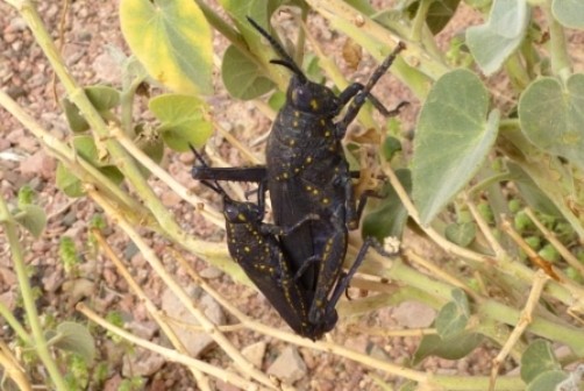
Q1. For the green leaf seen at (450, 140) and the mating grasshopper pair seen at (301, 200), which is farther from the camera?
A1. the mating grasshopper pair

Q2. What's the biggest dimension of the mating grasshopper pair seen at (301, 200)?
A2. 5.9 cm

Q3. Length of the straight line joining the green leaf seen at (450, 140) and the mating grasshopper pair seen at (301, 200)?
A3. 8.0 cm

